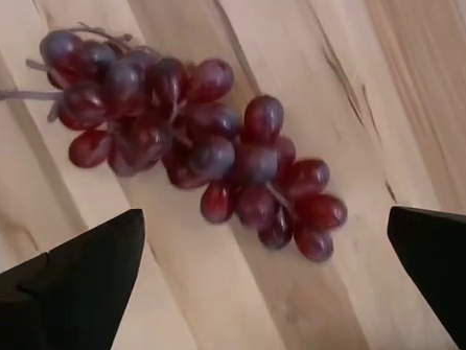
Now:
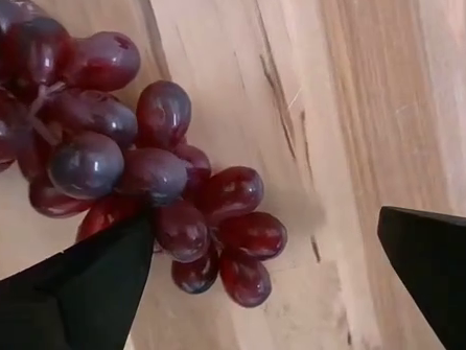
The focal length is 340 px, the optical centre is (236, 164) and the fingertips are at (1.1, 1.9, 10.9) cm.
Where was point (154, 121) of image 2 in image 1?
[257, 127]
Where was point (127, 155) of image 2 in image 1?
[237, 149]
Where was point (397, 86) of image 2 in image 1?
[441, 51]
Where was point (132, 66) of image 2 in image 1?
[229, 80]
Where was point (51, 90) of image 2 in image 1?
[180, 107]
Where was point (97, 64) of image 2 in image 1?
[208, 84]
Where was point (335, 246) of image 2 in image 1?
[407, 185]
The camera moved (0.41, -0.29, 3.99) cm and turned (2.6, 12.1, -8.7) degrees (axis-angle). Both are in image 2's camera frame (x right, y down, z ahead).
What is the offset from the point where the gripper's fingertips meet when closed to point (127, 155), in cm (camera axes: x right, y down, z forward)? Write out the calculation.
Match in image 1: (237, 149)
Lens distortion: small
With the camera's turn undone = (237, 149) rotated by (-2.6, -12.1, 8.7) degrees = (166, 159)
Parallax in x = 166 - 127 = 39 px
Pixels from centre = 166 - 236 = -70 px
Depth = (focal length * move right - pixels from centre * move ahead) / parallax = (340 * 0.41 - (-70) * 3.99) / 39 = (139.4 - (-279.3)) / 39 = 418.7 / 39 = 10.7 cm
Right of the camera = (x - centre x) * depth / focal length = (127 - 236) * 10.7 / 340 = -3.4 cm
Down from the camera = (y - centre y) * depth / focal length = (155 - 164) * 10.7 / 340 = -0.3 cm
Offset = (right, down, depth) - fingertips = (-3.4, -0.3, 10.7) - (1.1, 1.9, 10.9) = (-4.5, -2.2, -0.2) cm
Between the fingers? no
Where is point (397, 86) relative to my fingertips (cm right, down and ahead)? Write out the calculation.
Match in image 1: (441, 51)
Lens distortion: small
With the camera's turn undone = (441, 51) rotated by (-2.6, -12.1, 8.7) degrees = (363, 102)
Parallax in x = 363 - 397 = -34 px
Pixels from centre = 363 - 236 = 127 px
Depth = (focal length * move right - pixels from centre * move ahead) / parallax = (340 * 0.41 - 127 * 3.99) / (-34) = (139.4 - 506.73) / (-34) = -367.33 / (-34) = 10.8 cm
Right of the camera = (x - centre x) * depth / focal length = (397 - 236) * 10.8 / 340 = 5.1 cm
Down from the camera = (y - centre y) * depth / focal length = (86 - 164) * 10.8 / 340 = -2.5 cm
Offset = (right, down, depth) - fingertips = (5.1, -2.5, 10.8) - (1.1, 1.9, 10.9) = (4.0, -4.4, -0.1) cm
Between the fingers? no
